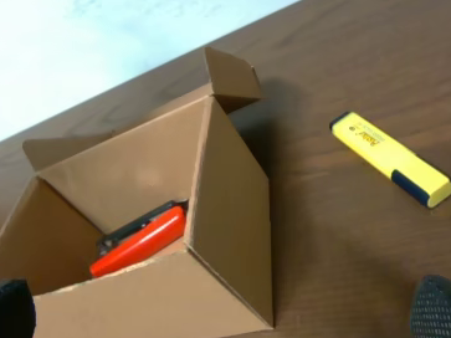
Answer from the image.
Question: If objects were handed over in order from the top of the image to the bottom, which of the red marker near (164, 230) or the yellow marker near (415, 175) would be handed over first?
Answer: The yellow marker

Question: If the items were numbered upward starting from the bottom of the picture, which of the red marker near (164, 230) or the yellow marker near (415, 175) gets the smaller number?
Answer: The red marker

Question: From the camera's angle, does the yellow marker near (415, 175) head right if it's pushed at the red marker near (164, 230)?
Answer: No

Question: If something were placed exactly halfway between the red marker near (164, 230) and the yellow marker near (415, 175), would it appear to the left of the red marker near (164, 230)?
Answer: No

